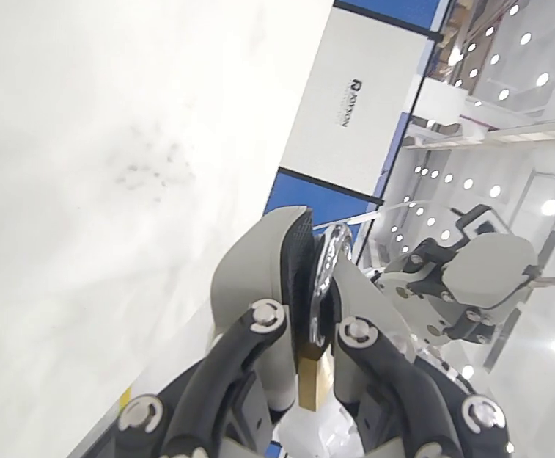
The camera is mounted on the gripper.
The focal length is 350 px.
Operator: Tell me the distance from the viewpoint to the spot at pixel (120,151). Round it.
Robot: 0.20 m
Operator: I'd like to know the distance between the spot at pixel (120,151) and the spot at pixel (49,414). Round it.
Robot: 0.18 m
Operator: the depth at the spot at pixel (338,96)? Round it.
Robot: 3.00 m
